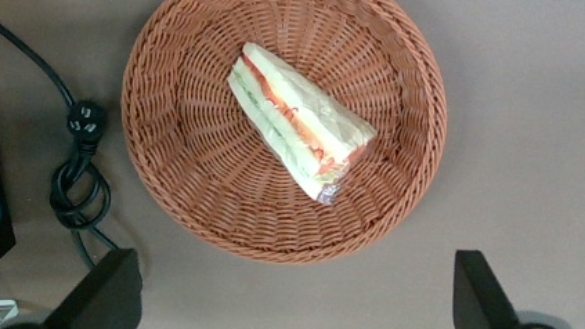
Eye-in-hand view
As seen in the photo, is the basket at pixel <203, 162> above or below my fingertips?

Above

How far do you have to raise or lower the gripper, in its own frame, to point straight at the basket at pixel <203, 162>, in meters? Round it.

Down: 0.09 m

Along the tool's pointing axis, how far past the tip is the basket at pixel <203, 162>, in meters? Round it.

0.37 m

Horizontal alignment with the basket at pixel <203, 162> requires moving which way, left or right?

Left

